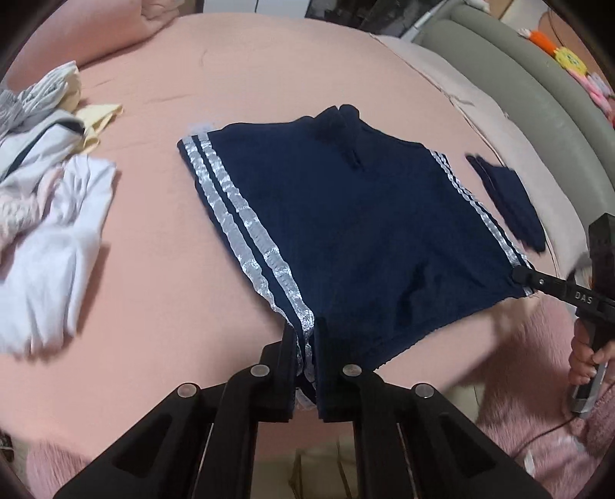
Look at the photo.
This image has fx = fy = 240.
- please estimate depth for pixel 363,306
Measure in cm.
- About 17.2 cm from the camera.
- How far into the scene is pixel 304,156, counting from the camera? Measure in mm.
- The camera is 223 mm from pixel 304,156.
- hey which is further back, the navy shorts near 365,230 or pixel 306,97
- Farther: pixel 306,97
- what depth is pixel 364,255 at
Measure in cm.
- About 19.2 cm from the camera.
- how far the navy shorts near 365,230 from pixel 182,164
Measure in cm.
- Straight line: 20.1 cm.
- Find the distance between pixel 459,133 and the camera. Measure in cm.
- Roughly 43.7 cm.
